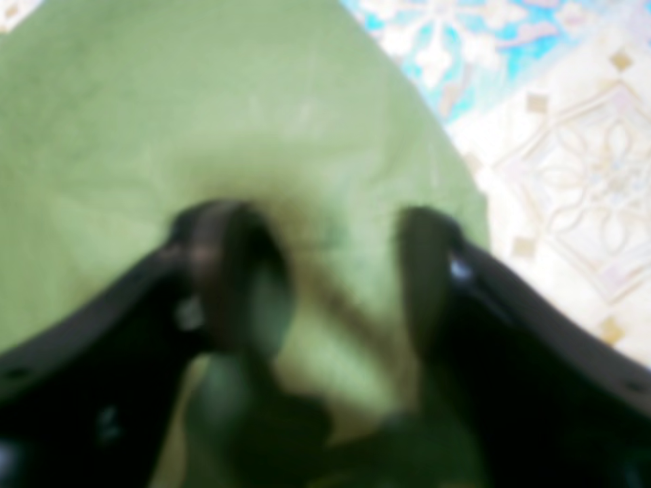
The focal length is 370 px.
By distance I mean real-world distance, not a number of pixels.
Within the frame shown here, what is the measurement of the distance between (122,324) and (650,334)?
142 mm

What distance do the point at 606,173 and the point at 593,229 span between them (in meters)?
0.020

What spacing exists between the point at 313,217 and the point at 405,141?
0.037 meters

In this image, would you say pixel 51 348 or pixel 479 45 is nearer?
pixel 51 348

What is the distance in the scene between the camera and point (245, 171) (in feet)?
0.377

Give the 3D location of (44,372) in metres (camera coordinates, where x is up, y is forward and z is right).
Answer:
(-0.019, 0.055, -0.042)

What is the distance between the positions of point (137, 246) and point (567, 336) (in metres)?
0.109

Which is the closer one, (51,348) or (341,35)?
(51,348)

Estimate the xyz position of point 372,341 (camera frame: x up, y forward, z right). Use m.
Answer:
(-0.027, 0.104, 0.013)

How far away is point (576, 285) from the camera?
11.6cm

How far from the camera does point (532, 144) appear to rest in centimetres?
12.7

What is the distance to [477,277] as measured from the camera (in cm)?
7.8

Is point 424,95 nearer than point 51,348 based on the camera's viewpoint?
No

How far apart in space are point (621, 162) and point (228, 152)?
12.8 cm

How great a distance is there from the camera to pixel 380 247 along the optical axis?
0.107 m

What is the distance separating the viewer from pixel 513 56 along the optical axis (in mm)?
134

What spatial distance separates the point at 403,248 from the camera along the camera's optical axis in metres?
0.107

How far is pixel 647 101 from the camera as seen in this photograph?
0.126 meters

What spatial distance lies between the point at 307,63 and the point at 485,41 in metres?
0.069

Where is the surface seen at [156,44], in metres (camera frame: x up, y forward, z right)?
(0.064, 0.118, -0.054)

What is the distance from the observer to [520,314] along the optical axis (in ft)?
0.220
